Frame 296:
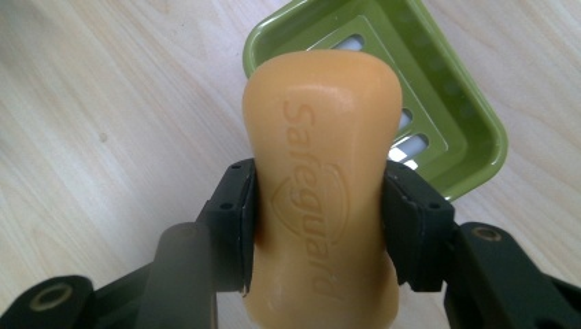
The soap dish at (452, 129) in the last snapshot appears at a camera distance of 16.3 centimetres.
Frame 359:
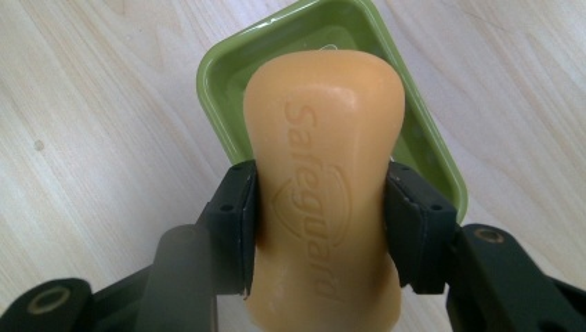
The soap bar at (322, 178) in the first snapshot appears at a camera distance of 7.4 centimetres.
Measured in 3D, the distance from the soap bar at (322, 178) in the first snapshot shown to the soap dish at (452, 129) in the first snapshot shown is 12.3 centimetres.
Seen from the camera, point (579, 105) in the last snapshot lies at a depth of 16.9 centimetres.
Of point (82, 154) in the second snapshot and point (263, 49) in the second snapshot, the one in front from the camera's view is point (263, 49) in the second snapshot.
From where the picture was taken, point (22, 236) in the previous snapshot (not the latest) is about 20.6 centimetres away.
